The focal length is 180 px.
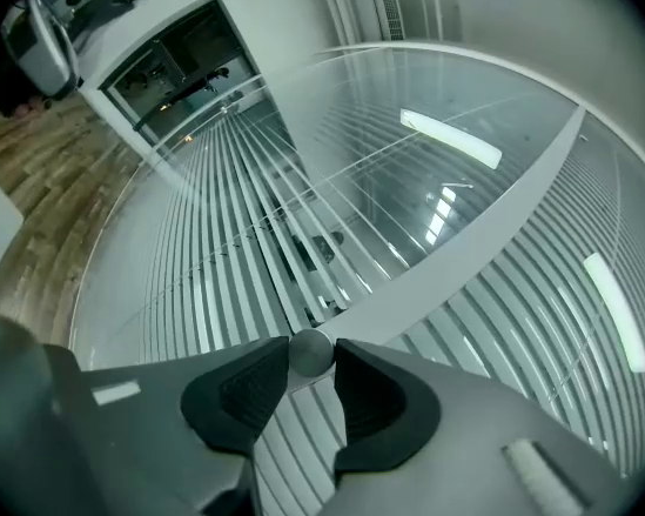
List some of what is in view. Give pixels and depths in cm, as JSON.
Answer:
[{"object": "small round grey knob", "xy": [310, 353], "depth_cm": 10.3}]

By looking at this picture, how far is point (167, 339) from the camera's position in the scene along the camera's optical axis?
18.8 cm

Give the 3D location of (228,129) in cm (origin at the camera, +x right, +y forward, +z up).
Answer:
(-34.3, 52.1, 47.4)

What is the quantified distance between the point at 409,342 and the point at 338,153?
0.892 ft

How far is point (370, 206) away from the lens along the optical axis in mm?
197

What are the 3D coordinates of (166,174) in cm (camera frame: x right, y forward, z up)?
(-63.7, 53.9, 34.4)

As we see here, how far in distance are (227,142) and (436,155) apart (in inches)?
21.80

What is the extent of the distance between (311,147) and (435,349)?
0.338 metres

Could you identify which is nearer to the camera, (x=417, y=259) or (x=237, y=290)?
(x=417, y=259)

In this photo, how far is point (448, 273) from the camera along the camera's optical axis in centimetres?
11.2

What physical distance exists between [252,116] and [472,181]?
68.7 centimetres

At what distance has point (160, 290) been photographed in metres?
0.232

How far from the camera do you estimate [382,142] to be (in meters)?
0.244

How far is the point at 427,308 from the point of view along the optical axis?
0.350 ft

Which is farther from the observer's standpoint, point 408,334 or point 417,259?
point 417,259

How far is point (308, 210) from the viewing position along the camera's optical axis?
0.718 ft

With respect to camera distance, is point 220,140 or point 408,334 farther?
point 220,140

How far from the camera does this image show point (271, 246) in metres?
0.210
